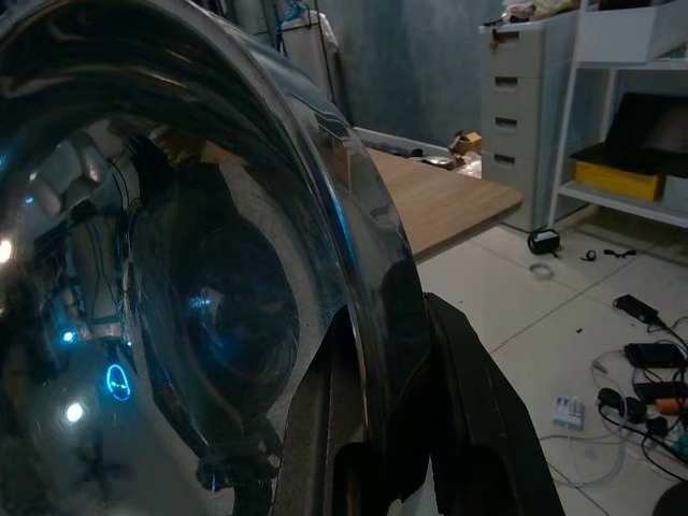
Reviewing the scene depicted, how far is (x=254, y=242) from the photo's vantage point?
121 mm

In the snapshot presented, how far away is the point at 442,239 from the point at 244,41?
0.328m

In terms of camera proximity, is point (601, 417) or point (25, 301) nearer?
point (25, 301)

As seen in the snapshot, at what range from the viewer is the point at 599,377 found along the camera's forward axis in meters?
1.029

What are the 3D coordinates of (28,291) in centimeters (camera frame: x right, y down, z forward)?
(-11.0, 1.4, 15.2)

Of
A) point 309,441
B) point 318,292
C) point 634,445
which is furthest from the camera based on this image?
point 634,445

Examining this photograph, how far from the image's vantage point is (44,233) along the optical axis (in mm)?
150

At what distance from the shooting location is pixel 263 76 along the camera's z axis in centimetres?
6.5

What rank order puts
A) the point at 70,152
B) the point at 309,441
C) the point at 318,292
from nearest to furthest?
the point at 309,441 < the point at 318,292 < the point at 70,152

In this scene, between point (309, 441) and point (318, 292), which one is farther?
point (318, 292)

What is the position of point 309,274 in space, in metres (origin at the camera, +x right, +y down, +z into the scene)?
(-0.009, 0.006, 0.113)

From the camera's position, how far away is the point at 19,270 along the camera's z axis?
15.1 centimetres

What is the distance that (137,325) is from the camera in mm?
149

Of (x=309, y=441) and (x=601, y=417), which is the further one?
(x=601, y=417)

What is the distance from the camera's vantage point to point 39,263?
5.97 inches

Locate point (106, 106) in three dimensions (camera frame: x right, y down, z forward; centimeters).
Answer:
(-7.0, -4.3, 12.8)

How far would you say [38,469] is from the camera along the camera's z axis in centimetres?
14.7

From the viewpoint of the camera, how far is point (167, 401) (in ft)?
0.480

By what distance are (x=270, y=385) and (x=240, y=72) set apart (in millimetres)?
92

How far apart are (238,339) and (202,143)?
0.191 ft

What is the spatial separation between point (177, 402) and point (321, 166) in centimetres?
11.3

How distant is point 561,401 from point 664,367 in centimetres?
26.0
